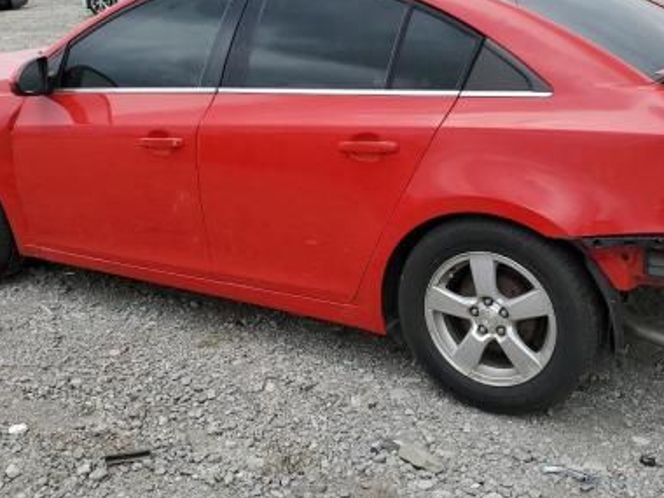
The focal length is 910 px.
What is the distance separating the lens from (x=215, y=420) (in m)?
3.46

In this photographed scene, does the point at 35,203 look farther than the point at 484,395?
Yes

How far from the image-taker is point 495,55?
3117 mm

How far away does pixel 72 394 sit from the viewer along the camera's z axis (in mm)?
3710

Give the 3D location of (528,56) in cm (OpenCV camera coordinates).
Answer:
(68, -66, 306)

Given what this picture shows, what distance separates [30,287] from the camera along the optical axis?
15.6 feet

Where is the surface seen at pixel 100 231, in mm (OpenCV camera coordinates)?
(-1065, -83, 4208)

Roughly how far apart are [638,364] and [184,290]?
7.24 ft

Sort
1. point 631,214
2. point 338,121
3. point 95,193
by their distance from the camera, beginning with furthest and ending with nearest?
point 95,193 → point 338,121 → point 631,214

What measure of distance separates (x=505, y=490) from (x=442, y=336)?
0.62 meters

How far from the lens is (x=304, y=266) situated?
3.60 metres

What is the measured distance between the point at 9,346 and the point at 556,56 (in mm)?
2701

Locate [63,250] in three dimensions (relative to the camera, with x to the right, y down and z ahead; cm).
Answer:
(-129, 1, 440)

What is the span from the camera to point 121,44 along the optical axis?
160 inches

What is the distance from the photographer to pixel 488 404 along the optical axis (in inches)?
130

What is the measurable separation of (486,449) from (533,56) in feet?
4.48

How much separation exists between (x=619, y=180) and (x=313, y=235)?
1205mm

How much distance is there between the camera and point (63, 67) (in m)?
4.23

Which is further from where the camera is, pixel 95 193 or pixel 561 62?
pixel 95 193

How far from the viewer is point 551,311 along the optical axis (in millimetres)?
3051

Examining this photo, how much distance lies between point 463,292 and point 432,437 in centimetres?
53

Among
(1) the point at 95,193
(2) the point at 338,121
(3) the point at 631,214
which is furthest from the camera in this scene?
(1) the point at 95,193
